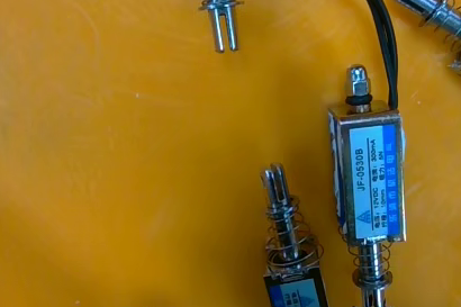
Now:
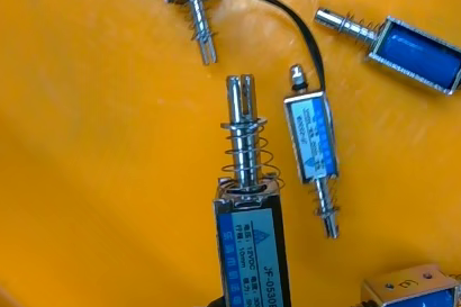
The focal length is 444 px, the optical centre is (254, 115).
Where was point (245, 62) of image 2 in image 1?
[273, 50]
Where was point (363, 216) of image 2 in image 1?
[413, 279]
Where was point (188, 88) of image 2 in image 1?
[184, 80]
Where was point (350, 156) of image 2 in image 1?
[408, 199]
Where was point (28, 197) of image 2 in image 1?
out of view
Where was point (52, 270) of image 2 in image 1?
out of view
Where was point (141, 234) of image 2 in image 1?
[96, 284]
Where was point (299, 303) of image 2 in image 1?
out of view
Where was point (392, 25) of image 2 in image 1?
out of view
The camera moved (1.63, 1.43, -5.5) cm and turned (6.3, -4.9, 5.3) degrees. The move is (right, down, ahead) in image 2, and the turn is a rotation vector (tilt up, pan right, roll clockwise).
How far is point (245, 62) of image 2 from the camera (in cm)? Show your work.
Same point in image 1: (273, 50)
Lens distortion: small
With the camera's turn undone = (273, 50) rotated by (-6.3, 4.9, -5.3) degrees = (307, 96)
Disparity in x = 307 - 245 = 62 px
Pixels from centre = 307 - 254 = 53 px
Depth = (focal length * move right - pixels from centre * move ahead) / disparity = (444 * 1.63 - 53 * (-5.5)) / 62 = (723.72 - (-291.5)) / 62 = 1015.22 / 62 = 16.4 cm
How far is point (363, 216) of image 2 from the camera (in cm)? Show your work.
Same point in image 1: (413, 279)
Lens distortion: small
With the camera's turn undone = (413, 279) rotated by (-6.3, 4.9, -5.3) degrees = (485, 326)
Disparity in x = 485 - 363 = 122 px
Pixels from centre = 485 - 254 = 231 px
Depth = (focal length * move right - pixels from centre * move ahead) / disparity = (444 * 1.63 - 231 * (-5.5)) / 122 = (723.72 - (-1270.5)) / 122 = 1994.22 / 122 = 16.3 cm
